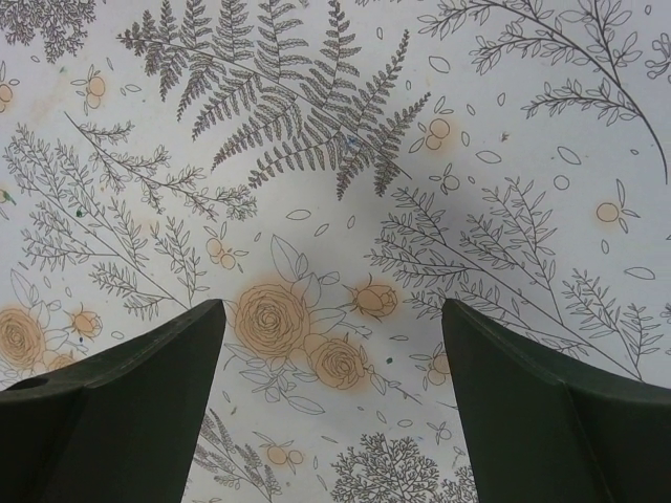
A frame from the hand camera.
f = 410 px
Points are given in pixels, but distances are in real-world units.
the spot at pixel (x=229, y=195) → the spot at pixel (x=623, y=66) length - 180 mm
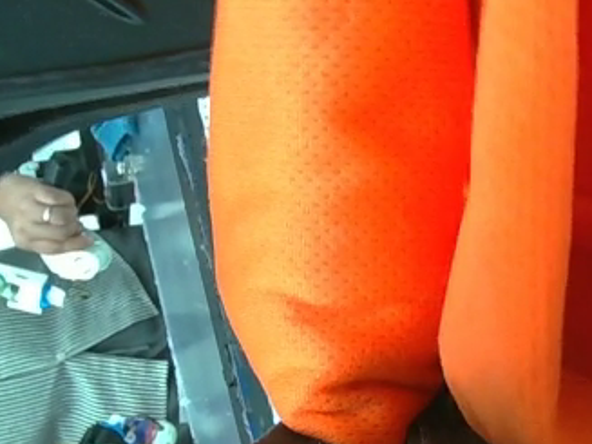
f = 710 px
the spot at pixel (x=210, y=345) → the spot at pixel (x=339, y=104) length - 450 mm
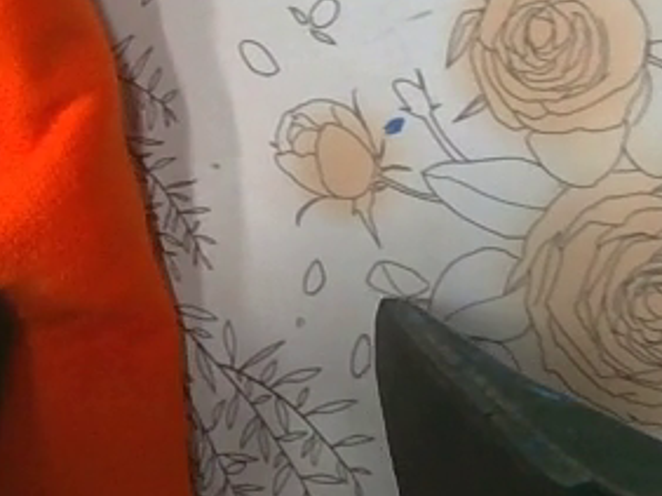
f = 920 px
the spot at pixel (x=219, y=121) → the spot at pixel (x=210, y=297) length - 32 mm
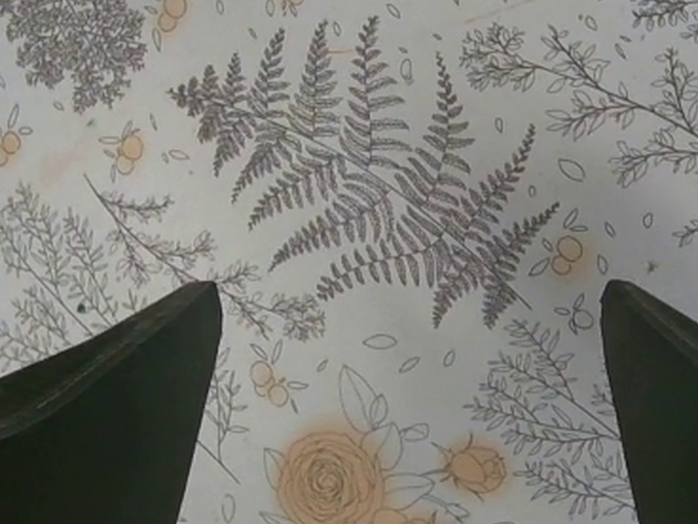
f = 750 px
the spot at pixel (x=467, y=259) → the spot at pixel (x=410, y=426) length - 64 mm
